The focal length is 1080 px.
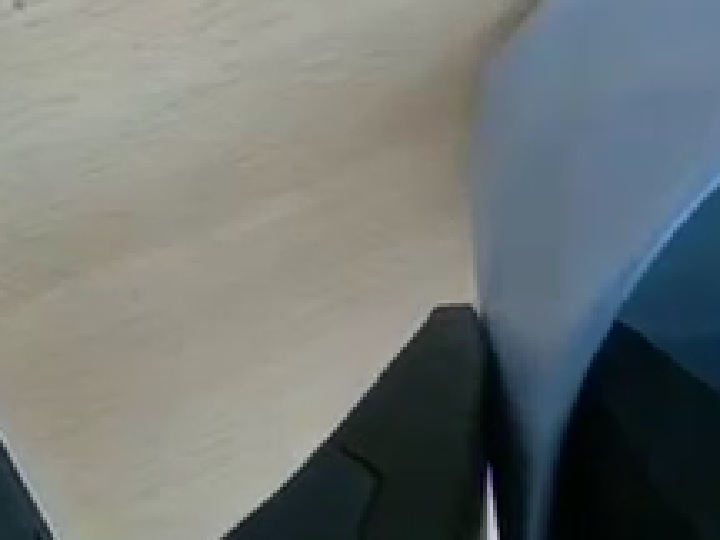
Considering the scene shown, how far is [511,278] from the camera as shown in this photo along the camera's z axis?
0.10 metres

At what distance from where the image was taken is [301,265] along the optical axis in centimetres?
17.8

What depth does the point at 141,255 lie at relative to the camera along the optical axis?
170 mm

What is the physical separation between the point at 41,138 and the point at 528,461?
9.9 centimetres

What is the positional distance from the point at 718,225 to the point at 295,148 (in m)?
0.07

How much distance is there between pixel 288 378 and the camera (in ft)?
0.61

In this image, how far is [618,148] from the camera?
96mm

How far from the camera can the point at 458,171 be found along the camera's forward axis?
178 mm

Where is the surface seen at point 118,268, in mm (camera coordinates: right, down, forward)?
(-37, -1, 169)

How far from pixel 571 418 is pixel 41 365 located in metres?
0.11

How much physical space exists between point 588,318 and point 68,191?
0.10 meters

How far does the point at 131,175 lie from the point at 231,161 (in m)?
0.01

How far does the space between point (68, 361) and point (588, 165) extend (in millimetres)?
103

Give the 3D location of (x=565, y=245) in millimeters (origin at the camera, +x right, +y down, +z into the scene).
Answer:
(18, -2, 94)

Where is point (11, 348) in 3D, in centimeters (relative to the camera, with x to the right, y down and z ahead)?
(-5.3, 1.2, 17.0)

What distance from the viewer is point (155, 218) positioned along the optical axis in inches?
6.60

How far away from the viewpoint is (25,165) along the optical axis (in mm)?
159

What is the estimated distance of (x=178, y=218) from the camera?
16.9 centimetres
